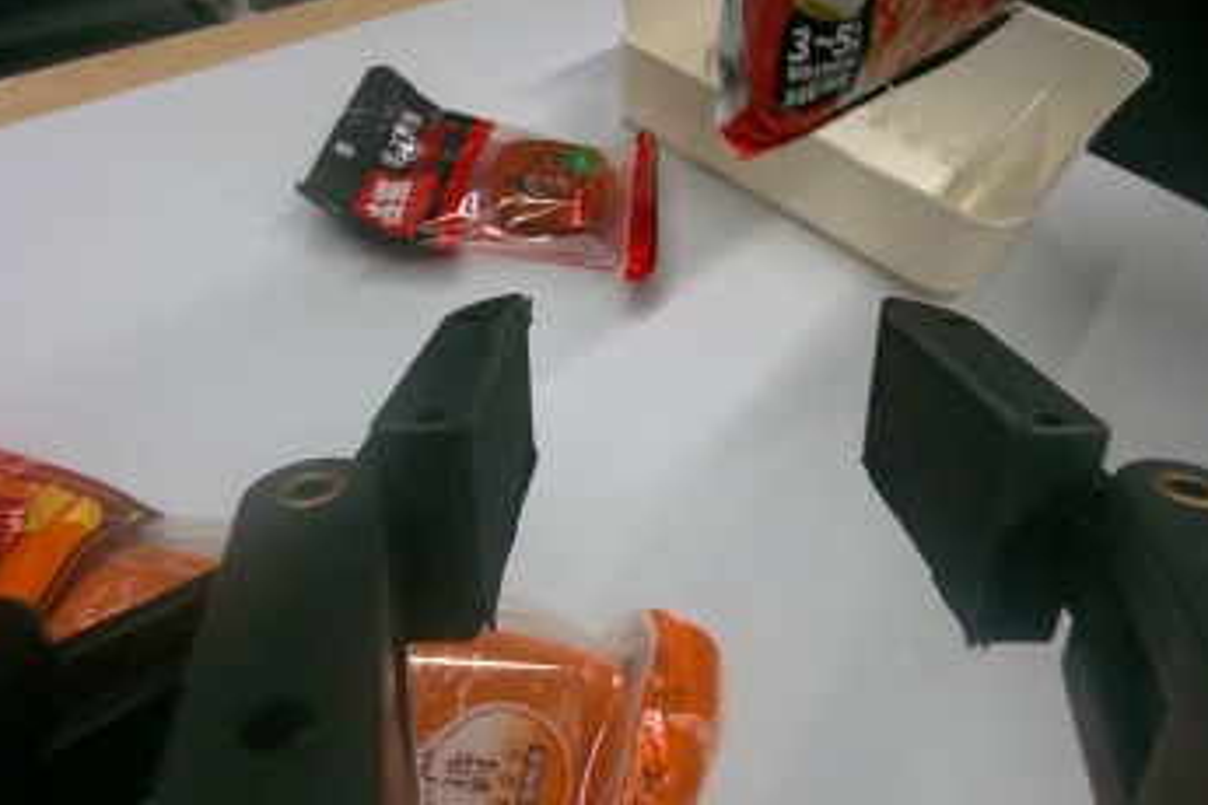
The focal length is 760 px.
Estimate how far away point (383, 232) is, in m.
0.315
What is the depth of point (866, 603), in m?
0.254
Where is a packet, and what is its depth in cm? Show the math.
Location: (439, 180)
Edges: (332, 139), (657, 223)
Size in the image = √((657 − 332)² + (223 − 139)²) = 336 px
Actual size ≈ 15.1 cm
Distance = focal length × actual size ÷ size in the image = 760 × 15.1 ÷ 336 = 34.2 cm
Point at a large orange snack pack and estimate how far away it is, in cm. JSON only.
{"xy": [565, 719], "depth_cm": 19.2}
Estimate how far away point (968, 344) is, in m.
0.094
